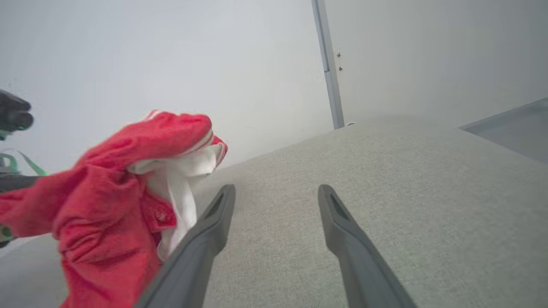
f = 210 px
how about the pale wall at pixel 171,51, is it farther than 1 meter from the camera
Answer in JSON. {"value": false}
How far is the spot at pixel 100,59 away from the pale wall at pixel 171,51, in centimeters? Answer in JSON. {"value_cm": 16.5}
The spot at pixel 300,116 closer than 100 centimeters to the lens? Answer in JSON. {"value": true}
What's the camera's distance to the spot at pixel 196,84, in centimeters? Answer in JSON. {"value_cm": 53.7}
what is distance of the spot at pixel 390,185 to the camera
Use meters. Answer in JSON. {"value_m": 0.263}
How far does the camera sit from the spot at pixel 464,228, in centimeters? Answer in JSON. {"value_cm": 19.2}
